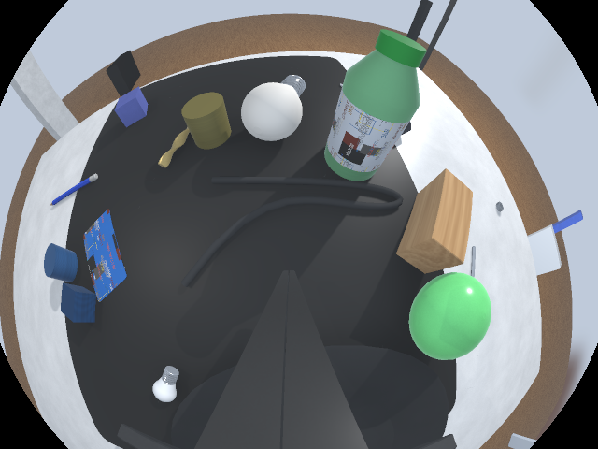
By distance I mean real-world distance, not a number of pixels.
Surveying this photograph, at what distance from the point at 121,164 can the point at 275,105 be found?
20.1cm

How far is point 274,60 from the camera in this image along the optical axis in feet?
0.834

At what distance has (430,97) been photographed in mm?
265

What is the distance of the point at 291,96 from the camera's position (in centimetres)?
14.3

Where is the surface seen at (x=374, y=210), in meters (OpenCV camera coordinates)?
(0.067, -0.012, 0.168)

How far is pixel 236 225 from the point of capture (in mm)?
148

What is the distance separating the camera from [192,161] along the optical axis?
0.173 meters

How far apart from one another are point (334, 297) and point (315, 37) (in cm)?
289.0

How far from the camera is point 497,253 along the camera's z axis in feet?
0.548

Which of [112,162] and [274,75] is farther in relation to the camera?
[274,75]

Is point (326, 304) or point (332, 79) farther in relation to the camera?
point (332, 79)

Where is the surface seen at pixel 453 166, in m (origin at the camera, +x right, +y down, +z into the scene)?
(0.207, -0.077, 0.204)

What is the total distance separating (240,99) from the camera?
20.9cm

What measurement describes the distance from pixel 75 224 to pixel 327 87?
383 mm

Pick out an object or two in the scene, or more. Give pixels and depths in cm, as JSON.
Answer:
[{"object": "ball", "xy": [449, 316], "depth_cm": 8.6}, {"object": "bottle", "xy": [375, 107], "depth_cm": 10.1}, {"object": "block", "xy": [438, 225], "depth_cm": 11.3}, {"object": "bulb", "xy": [166, 384], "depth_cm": 9.1}, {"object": "cylinder", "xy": [207, 120], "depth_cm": 14.6}, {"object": "card", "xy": [104, 256], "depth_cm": 13.0}]

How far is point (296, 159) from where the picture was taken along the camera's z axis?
0.180m

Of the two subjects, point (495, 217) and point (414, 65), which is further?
point (495, 217)

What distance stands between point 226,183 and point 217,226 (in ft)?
0.129
